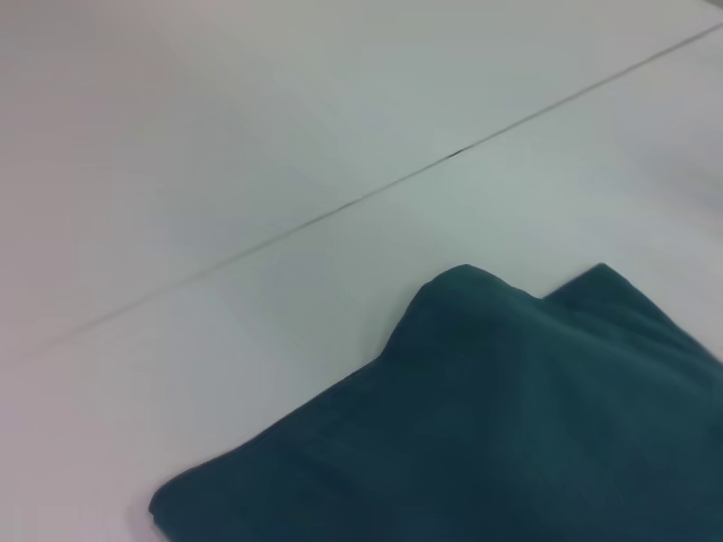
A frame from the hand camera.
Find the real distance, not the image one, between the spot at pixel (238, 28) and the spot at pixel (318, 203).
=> 26.6 cm
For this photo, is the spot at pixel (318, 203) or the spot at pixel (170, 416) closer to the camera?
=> the spot at pixel (170, 416)
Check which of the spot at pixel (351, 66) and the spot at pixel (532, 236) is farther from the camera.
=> the spot at pixel (351, 66)
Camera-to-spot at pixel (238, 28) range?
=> 64.4 cm
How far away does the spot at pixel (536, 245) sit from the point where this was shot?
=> 45.6 cm
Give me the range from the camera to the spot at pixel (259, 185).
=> 47.6 cm
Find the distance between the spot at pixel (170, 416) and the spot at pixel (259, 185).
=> 19.3 cm
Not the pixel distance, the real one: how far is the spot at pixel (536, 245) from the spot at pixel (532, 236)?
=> 0.9 cm
